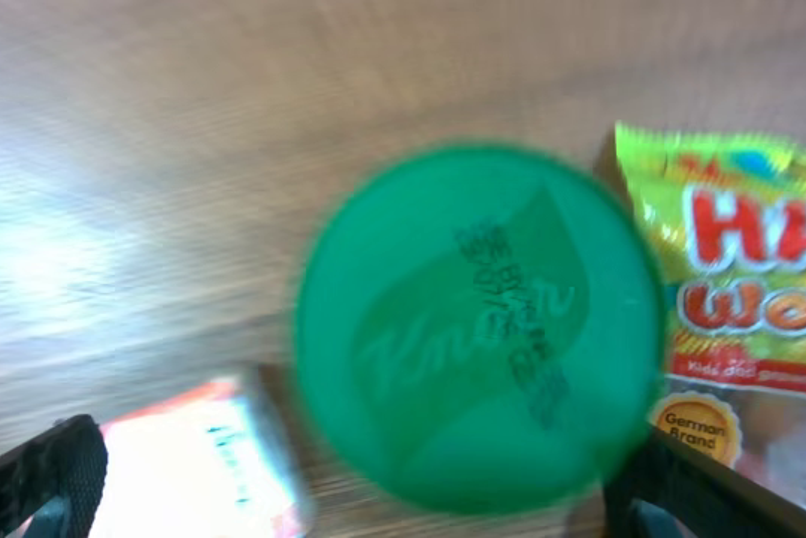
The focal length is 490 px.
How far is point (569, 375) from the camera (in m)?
0.08
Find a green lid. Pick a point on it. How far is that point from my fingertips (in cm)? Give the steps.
Where the fingertips would meet: pixel (350, 442), depth: about 9.5 cm
Green lid: pixel (481, 319), depth: about 7.9 cm
Ahead = object depth - fingertip depth = 7.9 - 9.5 = -1.6 cm
Right of the fingertips: about 2.2 cm
Down from the fingertips: about -2.6 cm
Total distance = sqrt(ahead^2 + right^2 + down^2) = sqrt((-1.6)^2 + 2.2^2 + (-2.6)^2) = 3.8 cm
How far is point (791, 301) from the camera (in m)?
0.13
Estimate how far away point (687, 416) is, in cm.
15.5
